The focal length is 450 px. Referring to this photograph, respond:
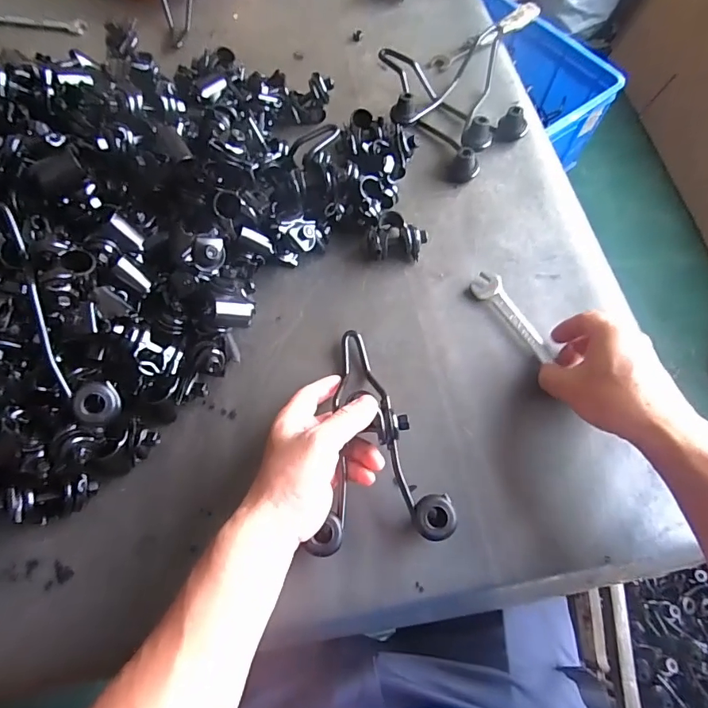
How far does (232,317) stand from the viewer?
39.4cm

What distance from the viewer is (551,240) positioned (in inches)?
19.42

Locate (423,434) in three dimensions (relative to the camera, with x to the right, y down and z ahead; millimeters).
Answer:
(62, 72, 404)

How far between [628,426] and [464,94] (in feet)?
1.503

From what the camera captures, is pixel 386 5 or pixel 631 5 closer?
pixel 386 5

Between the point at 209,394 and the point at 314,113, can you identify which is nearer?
the point at 209,394

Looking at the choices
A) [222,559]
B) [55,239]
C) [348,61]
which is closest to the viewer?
[222,559]

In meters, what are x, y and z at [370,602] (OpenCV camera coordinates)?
(0.013, 0.195, 0.358)

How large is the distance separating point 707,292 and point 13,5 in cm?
165.0

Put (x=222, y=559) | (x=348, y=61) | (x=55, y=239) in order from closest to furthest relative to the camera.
(x=222, y=559) < (x=55, y=239) < (x=348, y=61)

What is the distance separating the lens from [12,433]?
337 mm

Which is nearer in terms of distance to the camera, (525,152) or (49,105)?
(49,105)

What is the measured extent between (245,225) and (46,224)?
166mm

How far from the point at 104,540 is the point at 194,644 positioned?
14.8cm

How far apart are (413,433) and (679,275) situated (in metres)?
1.289

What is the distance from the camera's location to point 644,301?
4.322ft

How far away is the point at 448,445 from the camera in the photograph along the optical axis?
0.403 metres

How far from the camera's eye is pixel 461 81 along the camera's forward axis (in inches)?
22.86

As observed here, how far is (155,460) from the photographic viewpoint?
0.400 metres

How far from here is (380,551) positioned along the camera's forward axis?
1.217ft

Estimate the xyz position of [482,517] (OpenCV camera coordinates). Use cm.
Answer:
(10.9, 13.8, 38.5)

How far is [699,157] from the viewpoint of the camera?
56.13 inches

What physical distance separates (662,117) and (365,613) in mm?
1830
